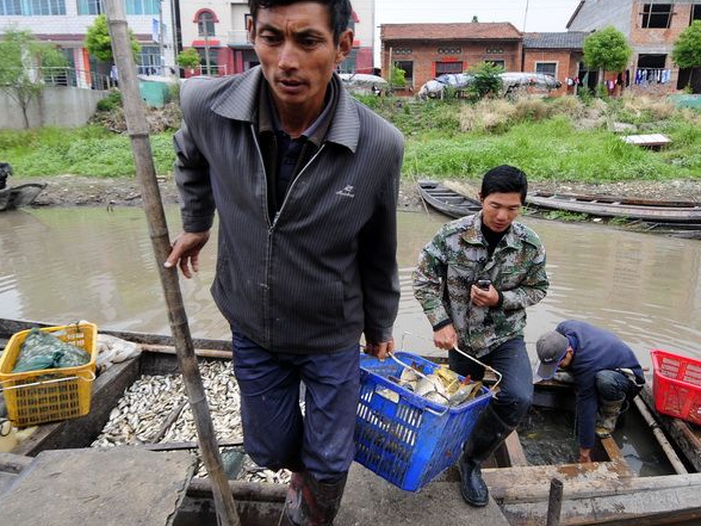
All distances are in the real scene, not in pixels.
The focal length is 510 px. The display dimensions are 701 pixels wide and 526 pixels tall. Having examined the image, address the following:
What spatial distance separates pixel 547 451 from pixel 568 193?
10.7m

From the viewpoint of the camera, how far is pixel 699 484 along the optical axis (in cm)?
280

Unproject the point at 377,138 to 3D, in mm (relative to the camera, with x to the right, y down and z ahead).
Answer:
(92, -421, 1690)

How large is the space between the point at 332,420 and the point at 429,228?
977cm

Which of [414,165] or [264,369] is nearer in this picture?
[264,369]

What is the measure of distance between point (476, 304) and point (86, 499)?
2.04 meters

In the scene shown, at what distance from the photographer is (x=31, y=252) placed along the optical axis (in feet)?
31.7

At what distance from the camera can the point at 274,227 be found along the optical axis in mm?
1662

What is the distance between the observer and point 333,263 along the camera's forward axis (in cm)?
176

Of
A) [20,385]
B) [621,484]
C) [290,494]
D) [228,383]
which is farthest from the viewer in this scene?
[228,383]

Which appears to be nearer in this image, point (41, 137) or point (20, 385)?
point (20, 385)

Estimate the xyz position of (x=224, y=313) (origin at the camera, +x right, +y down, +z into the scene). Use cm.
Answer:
(-48, 19, 198)

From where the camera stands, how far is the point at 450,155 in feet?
55.4

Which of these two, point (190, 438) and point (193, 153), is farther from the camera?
point (190, 438)

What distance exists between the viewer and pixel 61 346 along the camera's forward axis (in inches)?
146

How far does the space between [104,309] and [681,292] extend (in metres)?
8.03

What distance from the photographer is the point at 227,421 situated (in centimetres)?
383

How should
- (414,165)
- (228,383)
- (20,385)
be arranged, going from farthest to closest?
(414,165)
(228,383)
(20,385)

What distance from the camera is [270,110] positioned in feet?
5.60

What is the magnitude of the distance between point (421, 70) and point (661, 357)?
2631 centimetres

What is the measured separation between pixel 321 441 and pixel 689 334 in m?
5.66

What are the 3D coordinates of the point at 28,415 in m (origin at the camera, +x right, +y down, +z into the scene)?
(-2.07, 0.97, 3.43)

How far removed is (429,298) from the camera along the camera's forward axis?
2735 mm
